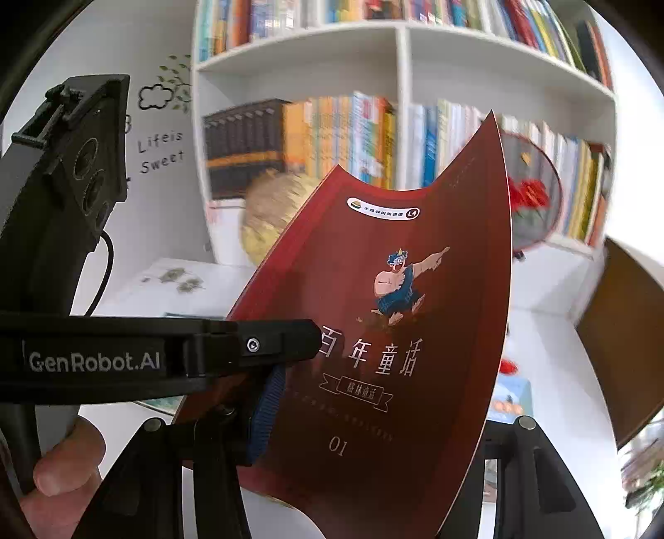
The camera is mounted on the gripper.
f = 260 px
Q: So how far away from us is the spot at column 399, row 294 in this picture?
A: 5.5 inches
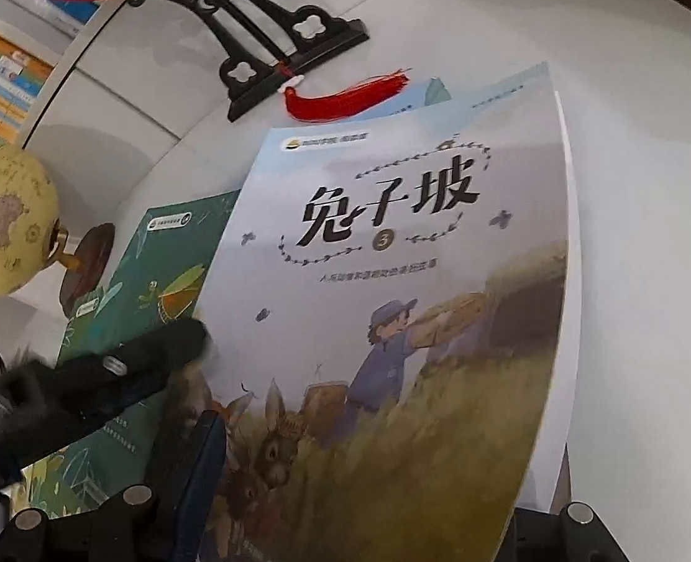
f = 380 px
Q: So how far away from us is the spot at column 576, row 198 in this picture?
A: 5.3 inches
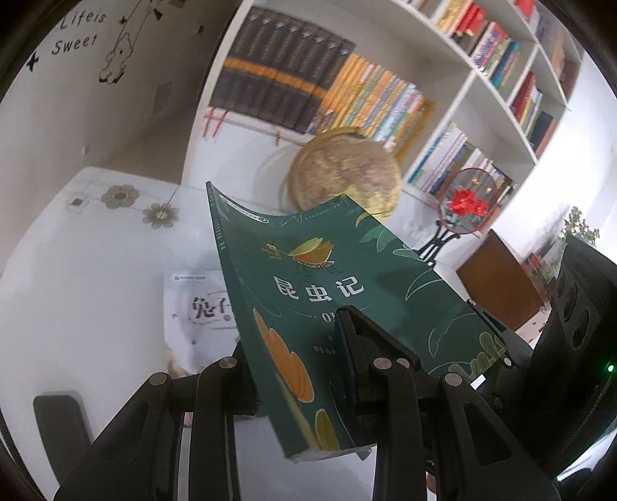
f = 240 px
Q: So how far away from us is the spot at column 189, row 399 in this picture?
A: 2.5 inches
